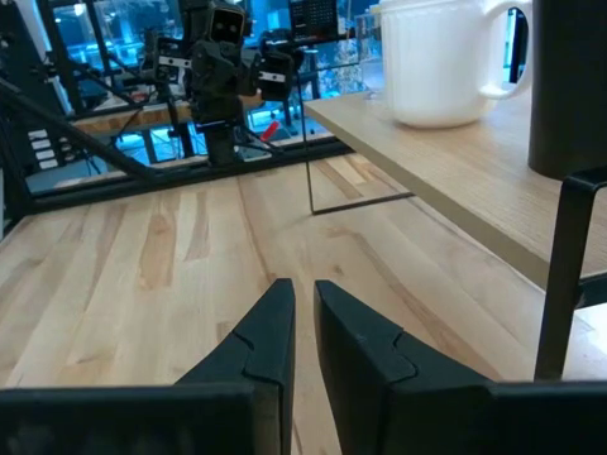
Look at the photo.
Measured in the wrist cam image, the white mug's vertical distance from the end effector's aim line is 8.0 cm up.
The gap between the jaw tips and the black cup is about 16.3 cm.
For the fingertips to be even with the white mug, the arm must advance 19.0 cm.
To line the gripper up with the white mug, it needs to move 9.6 cm to the right.
